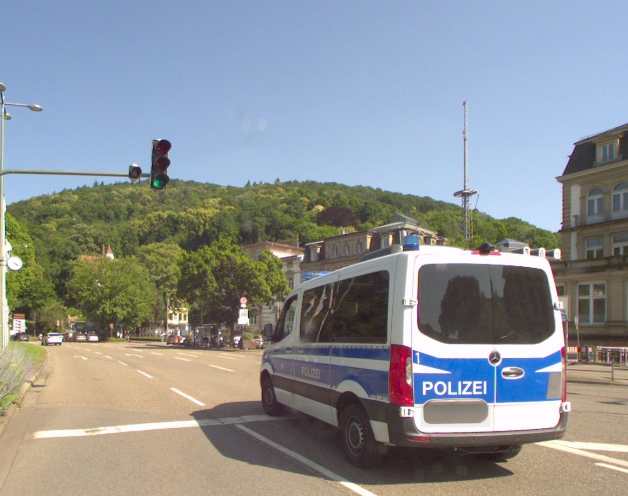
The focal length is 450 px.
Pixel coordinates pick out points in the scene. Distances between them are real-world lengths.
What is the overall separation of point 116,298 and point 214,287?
3719 cm

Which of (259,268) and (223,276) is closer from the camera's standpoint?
(259,268)

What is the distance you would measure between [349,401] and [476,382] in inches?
59.1

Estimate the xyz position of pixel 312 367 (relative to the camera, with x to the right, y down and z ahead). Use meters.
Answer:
(-0.05, 1.59, 6.07)

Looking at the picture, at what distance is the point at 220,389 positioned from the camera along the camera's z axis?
36.6ft

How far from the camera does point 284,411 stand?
7.66 metres

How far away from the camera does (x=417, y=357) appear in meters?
4.38

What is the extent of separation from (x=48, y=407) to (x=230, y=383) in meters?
5.27

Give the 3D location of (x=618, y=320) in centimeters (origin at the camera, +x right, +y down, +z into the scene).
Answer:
(1991, 523, 3537)

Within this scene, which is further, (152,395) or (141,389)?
(141,389)

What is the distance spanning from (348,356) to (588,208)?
45187 millimetres

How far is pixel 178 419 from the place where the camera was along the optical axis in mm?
7208

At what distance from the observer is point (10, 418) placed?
6.72 metres

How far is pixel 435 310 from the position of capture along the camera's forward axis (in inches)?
207

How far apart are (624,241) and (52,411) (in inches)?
1784

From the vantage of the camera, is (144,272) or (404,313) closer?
(404,313)

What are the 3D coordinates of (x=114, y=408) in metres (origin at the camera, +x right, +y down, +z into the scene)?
(-4.03, 3.15, 8.17)

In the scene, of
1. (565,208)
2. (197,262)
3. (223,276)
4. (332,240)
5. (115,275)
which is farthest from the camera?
(115,275)

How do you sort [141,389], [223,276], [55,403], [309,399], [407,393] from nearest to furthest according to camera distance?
[407,393] < [309,399] < [55,403] < [141,389] < [223,276]

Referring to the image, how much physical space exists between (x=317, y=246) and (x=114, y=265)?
35293 millimetres

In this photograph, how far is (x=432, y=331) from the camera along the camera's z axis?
17.0 ft

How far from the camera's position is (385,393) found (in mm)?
4550

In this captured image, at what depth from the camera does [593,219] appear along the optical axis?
1747 inches
